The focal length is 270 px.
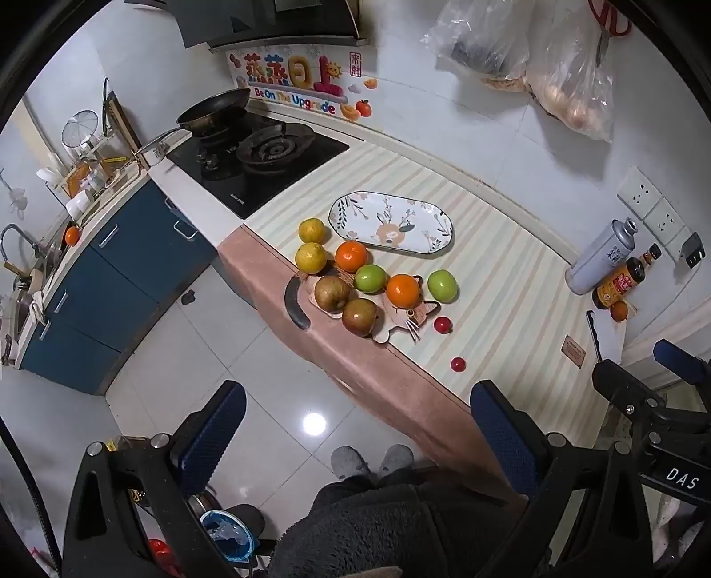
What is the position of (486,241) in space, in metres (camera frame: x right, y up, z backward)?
(0.310, 0.146, -0.592)

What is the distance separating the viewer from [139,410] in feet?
3.68

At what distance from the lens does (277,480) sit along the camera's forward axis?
3.353 feet

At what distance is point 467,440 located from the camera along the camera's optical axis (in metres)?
0.41

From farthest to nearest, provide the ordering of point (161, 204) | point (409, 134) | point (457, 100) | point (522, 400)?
point (161, 204) → point (409, 134) → point (457, 100) → point (522, 400)

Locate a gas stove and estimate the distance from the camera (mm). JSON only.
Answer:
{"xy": [258, 165], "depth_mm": 711}

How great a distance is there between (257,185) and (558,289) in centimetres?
84.3

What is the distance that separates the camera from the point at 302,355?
659mm

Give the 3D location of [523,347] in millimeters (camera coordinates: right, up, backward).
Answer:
(340, -94, -479)

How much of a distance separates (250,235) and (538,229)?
0.73 metres

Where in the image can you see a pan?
(213, 111)

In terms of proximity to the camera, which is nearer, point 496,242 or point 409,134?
point 496,242

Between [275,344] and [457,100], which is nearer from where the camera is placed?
[457,100]

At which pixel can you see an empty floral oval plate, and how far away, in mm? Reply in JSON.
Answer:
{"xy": [391, 225], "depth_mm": 602}

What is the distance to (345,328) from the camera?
50.4cm

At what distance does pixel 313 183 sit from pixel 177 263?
1.07m

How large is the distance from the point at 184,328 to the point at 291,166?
3.815ft

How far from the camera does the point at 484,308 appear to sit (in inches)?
20.43

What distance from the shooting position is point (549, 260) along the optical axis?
0.57m

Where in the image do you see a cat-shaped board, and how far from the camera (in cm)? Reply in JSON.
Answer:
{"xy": [402, 323], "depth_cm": 50.8}

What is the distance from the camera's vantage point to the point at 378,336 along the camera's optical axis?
0.50 m
